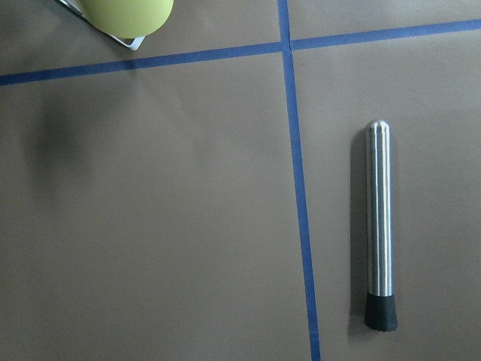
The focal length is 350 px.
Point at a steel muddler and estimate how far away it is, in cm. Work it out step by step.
Pixel: (378, 226)
Opposite edges: (381, 120), (381, 331)
Size in the image = 331 − 120 = 211 px
Physical size ≈ 20.7 cm
Depth = focal length × physical size ÷ size in the image = 350 × 20.7 ÷ 211 = 34.3 cm
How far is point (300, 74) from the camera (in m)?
0.351
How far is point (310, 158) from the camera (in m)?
0.358
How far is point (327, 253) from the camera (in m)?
0.365
